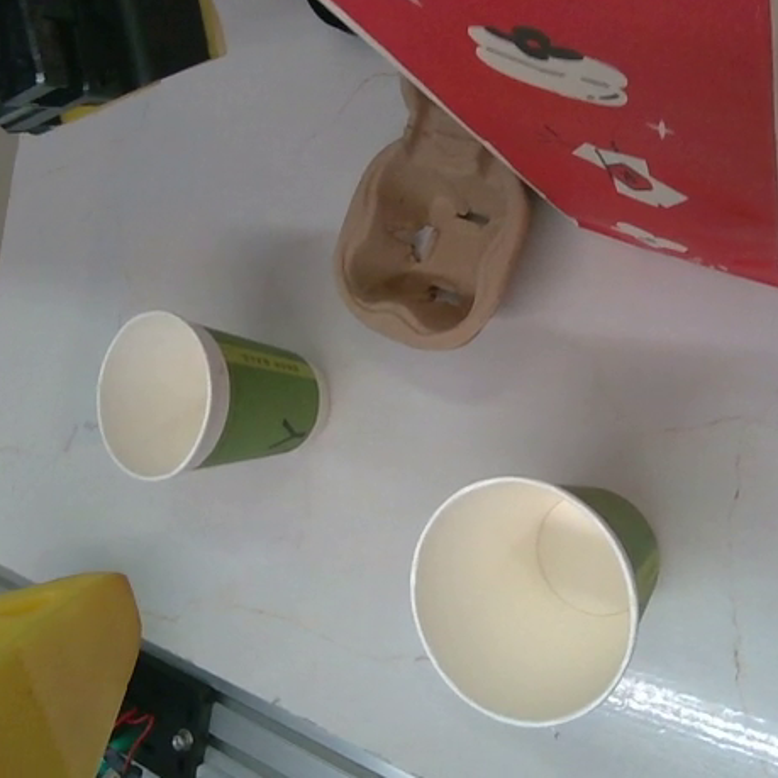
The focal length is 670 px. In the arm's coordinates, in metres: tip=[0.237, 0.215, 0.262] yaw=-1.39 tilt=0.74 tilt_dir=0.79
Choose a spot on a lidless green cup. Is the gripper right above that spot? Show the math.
Lidless green cup: at (527, 592)
Spot straight below the gripper: (706, 498)
Gap right in the image ≈ -0.084 m
Gap up in the image ≈ -0.048 m
Image right, in the arm's axes = (cos(yaw), sin(yaw)) = (cos(-1.39), sin(-1.39)) = (0.180, -0.984)
Image up, in the arm's axes = (-sin(yaw), cos(yaw)) = (0.984, 0.180)
Move = gap right × image right + gap up × image up = -0.084 × (0.180, -0.984) + (-0.048) × (0.984, 0.180) = (-0.062, 0.074) m
New position = tip + move = (0.237, 0.215) + (-0.062, 0.074) = (0.175, 0.289) m
Distance to move = √((-0.062)² + 0.074²) = 0.097 m
Lined up (within 0.02 m)? 0.097 ≥ 0.02, so no
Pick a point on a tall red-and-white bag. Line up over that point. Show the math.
Tall red-and-white bag: at (629, 83)
Spot straight below the gripper: (706, 498)
Gap right in the image ≈ 0.013 m (as if seen from straight overhead; perspective puts the point's pixel left of the landing spot)
Gap up in the image ≈ 0.103 m
Image right, in the arm's axes = (cos(yaw), sin(yaw)) = (cos(-1.39), sin(-1.39)) = (0.180, -0.984)
Image up, in the arm's axes = (-sin(yaw), cos(yaw)) = (0.984, 0.180)
Move = gap right × image right + gap up × image up = 0.013 × (0.180, -0.984) + 0.103 × (0.984, 0.180) = (0.104, 0.006) m
New position = tip + move = (0.237, 0.215) + (0.104, 0.006) = (0.341, 0.221) m
Distance to move = √(0.104² + 0.006²) = 0.104 m
Lined up to begin with (within 0.02 m)? 0.104 ≥ 0.02, so no
